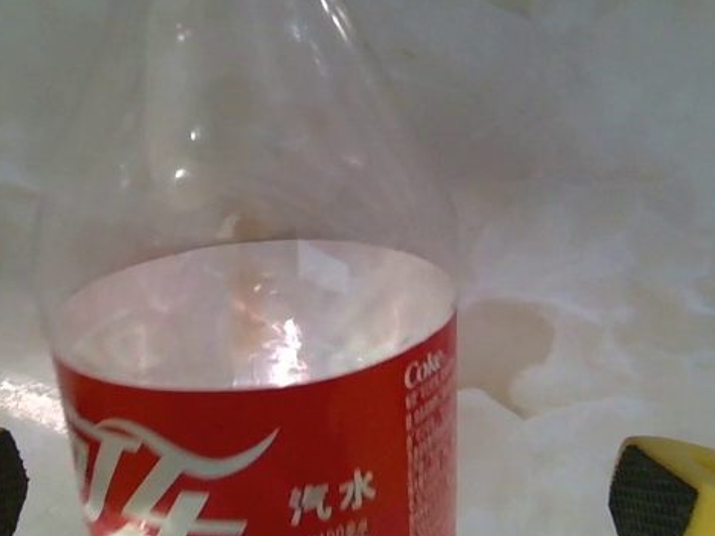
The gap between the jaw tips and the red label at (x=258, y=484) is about 2.7 cm.
